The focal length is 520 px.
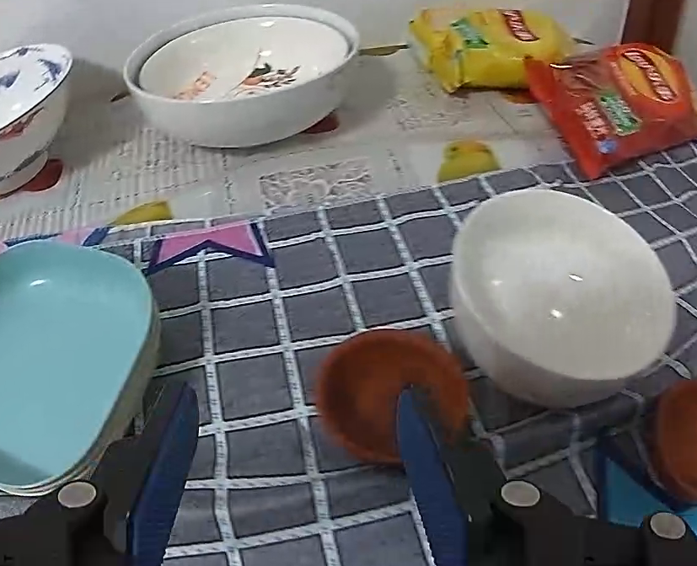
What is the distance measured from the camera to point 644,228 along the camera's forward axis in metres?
0.336

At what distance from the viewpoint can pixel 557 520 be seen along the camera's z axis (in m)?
0.073

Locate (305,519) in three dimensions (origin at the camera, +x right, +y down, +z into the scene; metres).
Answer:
(-0.017, 0.107, 0.217)

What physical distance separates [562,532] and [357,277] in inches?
9.80

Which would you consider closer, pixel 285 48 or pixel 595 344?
pixel 595 344

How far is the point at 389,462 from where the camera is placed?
8.70 inches

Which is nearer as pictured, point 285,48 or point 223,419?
point 223,419

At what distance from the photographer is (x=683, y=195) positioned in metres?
0.369

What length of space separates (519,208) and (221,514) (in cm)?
22.1

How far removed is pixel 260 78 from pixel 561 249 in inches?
12.47

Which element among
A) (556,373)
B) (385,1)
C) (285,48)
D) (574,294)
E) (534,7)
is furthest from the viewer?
(534,7)

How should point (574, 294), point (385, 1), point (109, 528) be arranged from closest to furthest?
1. point (109, 528)
2. point (574, 294)
3. point (385, 1)

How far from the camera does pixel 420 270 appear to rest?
12.47 inches

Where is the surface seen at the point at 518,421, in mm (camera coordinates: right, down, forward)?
(88, 71, 250)

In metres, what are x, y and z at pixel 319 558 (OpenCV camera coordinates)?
(-0.011, 0.124, 0.209)

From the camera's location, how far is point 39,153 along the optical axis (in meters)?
0.366

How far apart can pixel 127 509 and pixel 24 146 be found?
0.370 m

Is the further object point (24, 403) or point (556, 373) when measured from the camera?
point (24, 403)

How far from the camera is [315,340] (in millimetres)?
284

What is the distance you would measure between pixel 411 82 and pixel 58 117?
1.070 ft

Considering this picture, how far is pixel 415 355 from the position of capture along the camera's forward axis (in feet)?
0.834

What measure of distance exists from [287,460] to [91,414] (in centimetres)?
10.5

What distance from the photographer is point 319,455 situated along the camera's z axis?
24.0cm
